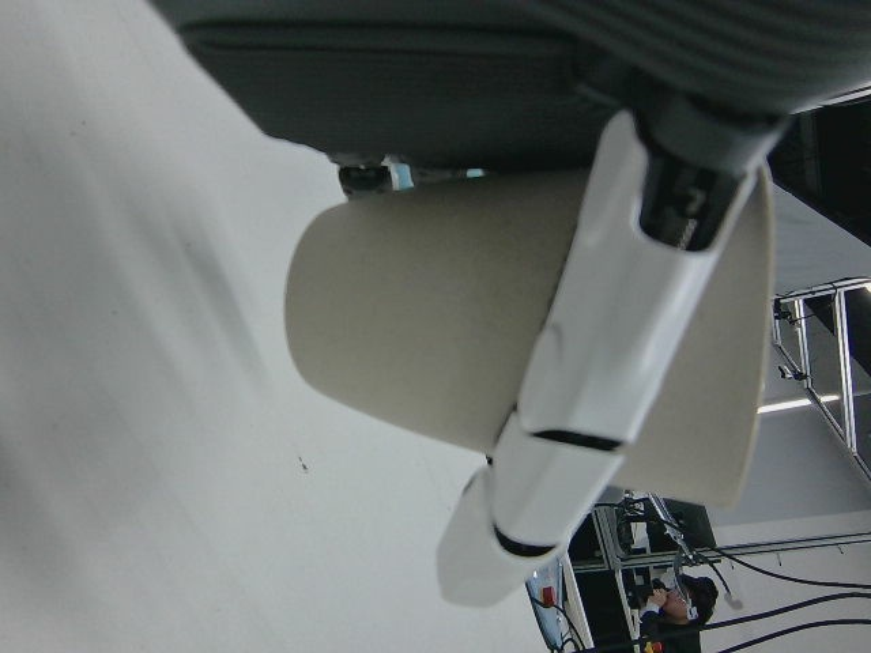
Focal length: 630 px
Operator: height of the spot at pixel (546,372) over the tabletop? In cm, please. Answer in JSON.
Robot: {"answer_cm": 17}
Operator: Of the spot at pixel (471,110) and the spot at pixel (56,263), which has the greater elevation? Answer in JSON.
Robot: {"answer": "spot at pixel (471,110)"}
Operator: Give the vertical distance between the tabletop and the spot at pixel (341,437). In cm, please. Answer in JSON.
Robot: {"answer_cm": 0}
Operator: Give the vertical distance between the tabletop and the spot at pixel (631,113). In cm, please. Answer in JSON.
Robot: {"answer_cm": 18}
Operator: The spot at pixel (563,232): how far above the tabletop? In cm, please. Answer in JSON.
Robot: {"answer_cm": 17}
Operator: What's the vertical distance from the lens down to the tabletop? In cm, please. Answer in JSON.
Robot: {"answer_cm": 18}
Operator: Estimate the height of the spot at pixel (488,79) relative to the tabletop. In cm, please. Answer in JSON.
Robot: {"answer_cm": 17}
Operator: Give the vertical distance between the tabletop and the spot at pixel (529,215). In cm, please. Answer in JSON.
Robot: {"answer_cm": 17}
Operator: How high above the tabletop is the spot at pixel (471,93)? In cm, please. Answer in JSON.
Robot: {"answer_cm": 17}
